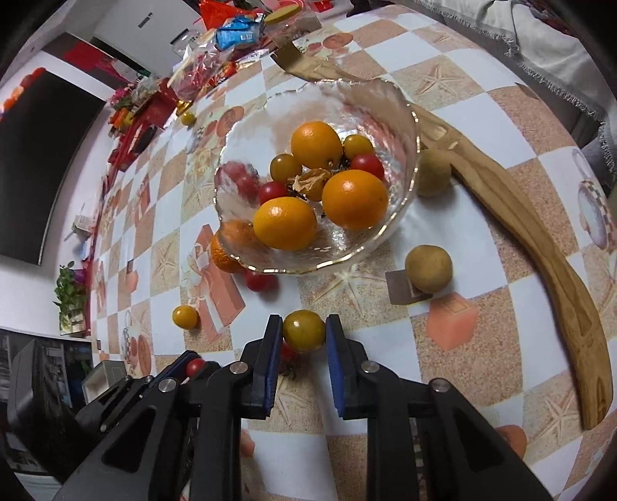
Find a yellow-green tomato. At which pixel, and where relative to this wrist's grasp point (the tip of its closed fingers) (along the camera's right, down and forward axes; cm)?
(304, 330), offset (0.0, -0.3, -1.3)

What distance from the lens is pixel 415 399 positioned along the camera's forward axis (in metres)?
0.062

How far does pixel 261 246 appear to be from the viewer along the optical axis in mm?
138

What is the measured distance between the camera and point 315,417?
0.128 meters

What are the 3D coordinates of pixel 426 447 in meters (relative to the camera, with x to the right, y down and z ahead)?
(0.039, 0.058, 0.050)

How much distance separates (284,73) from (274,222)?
227 mm

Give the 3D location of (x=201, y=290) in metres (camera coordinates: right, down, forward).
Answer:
(-0.089, 0.023, 0.193)

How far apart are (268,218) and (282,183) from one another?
0.037m

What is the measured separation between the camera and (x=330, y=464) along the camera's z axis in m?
0.114

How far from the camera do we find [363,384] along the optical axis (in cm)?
7.1

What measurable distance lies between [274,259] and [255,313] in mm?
56

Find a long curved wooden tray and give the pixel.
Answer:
[540,239]

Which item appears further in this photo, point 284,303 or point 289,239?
point 284,303

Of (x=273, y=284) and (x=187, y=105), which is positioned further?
(x=187, y=105)

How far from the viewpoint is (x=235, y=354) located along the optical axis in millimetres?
164

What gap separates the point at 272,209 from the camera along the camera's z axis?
13.0 centimetres

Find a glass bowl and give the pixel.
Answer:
(385, 103)

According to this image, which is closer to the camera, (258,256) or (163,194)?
(258,256)

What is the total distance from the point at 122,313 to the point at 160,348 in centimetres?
13.3

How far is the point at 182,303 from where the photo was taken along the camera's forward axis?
20.3cm
